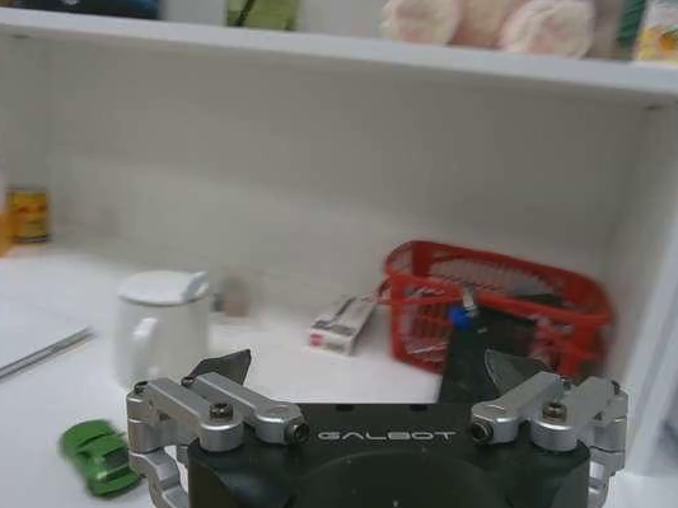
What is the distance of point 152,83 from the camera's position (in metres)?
0.810

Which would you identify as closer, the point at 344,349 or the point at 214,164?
the point at 344,349

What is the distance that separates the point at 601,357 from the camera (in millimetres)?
527

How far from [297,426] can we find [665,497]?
44.7 centimetres

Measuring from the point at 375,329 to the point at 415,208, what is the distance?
0.178m

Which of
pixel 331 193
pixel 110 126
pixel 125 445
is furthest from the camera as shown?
pixel 110 126

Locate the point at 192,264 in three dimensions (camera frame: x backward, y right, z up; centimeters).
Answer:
(-81.7, -23.9, -1.8)

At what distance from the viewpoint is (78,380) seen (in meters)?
0.480

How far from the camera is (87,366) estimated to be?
506 millimetres

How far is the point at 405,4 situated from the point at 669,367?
39.2cm

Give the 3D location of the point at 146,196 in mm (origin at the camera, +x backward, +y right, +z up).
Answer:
(-868, -334, 101)

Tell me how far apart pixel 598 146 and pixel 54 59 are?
2.916 ft

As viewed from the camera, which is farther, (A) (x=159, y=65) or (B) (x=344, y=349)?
(A) (x=159, y=65)

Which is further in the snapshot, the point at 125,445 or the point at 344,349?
the point at 344,349

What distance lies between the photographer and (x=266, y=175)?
0.773 metres

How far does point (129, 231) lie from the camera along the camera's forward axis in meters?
0.901

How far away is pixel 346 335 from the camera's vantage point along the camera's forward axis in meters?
0.595

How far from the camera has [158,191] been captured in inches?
33.70

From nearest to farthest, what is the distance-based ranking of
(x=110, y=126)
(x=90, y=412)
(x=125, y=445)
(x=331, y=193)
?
(x=125, y=445)
(x=90, y=412)
(x=331, y=193)
(x=110, y=126)

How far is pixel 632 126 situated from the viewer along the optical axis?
0.583m

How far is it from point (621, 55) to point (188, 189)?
642 millimetres

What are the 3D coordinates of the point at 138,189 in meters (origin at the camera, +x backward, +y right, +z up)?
(-0.872, -0.351, 0.113)

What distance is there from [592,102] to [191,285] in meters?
0.494
